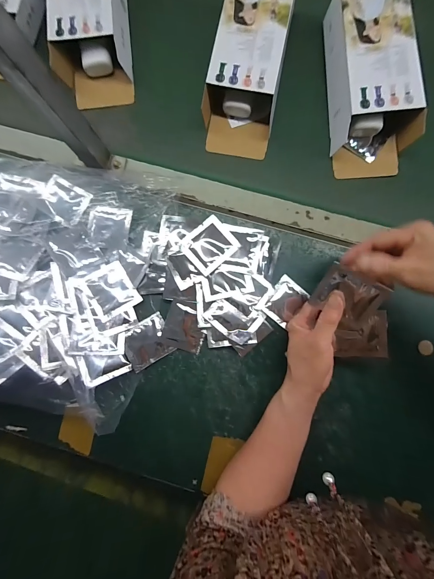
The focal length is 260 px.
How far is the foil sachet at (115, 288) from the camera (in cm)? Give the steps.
Opposite edges: (95, 270), (121, 311)
Actual span ≈ 7.2 cm
Span in the image = √((121 - 95)² + (311 - 270)²) = 49 px
Depth = focal length · actual span / span in the image = 260 · 7.2 / 49 = 38.2 cm
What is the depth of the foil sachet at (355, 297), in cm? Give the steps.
Opposite edges: (320, 281), (375, 315)
Actual span ≈ 7.9 cm
Span in the image = √((375 - 320)² + (315 - 281)²) = 65 px
Depth = focal length · actual span / span in the image = 260 · 7.9 / 65 = 31.6 cm
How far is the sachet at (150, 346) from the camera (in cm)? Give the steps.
Opposite edges: (124, 350), (163, 327)
Actual span ≈ 6.7 cm
Span in the image = √((163 - 124)² + (350 - 327)²) = 45 px
Depth = focal length · actual span / span in the image = 260 · 6.7 / 45 = 38.7 cm
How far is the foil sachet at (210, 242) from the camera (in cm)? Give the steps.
Opposite edges: (191, 262), (228, 229)
Actual span ≈ 7.1 cm
Span in the image = √((228 - 191)² + (262 - 229)²) = 50 px
Depth = focal length · actual span / span in the image = 260 · 7.1 / 50 = 36.9 cm
